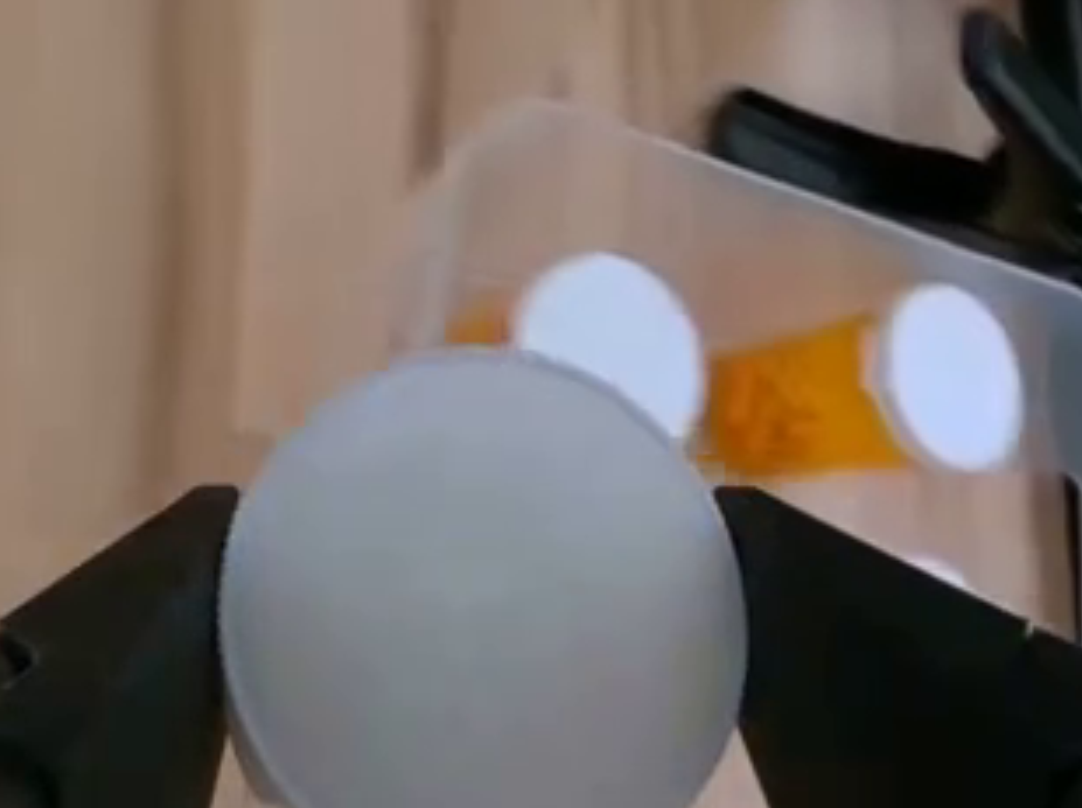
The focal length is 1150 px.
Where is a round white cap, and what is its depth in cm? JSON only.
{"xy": [477, 589], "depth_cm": 9.2}
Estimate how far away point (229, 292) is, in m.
0.275
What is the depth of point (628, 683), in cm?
9.1
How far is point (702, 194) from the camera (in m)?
0.250
